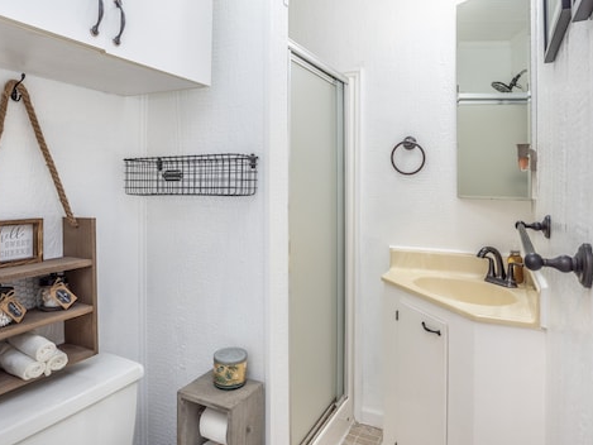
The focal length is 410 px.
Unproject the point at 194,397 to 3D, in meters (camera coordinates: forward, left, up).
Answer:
(1.17, 0.29, -0.49)

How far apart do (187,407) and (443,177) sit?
1.52 meters

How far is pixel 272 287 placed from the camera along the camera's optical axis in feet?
4.13

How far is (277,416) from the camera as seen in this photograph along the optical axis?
1298 mm

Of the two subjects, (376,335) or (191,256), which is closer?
(191,256)

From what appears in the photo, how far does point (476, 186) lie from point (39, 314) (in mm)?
1765

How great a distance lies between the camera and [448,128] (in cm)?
199

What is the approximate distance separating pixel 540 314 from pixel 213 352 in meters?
1.02

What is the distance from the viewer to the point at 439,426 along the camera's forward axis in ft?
5.01

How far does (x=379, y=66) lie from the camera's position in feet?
6.96

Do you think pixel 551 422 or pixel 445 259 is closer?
pixel 551 422

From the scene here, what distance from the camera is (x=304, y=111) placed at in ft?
5.74

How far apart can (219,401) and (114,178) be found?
80 cm

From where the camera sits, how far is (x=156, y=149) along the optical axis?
1.43 meters

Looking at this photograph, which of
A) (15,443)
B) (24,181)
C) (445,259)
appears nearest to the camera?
(15,443)

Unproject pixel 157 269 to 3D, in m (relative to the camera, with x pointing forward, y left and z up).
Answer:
(1.45, 0.48, -0.16)

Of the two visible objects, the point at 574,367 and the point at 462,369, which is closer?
the point at 574,367

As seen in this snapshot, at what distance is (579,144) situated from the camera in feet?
2.03

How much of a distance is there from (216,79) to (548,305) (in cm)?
119

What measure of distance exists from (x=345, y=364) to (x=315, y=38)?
178 cm

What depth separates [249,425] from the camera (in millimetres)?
1188

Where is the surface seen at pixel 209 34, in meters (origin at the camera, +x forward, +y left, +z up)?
(1.25, 0.26, 0.57)

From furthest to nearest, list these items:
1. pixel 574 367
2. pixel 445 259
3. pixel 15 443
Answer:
pixel 445 259 → pixel 15 443 → pixel 574 367
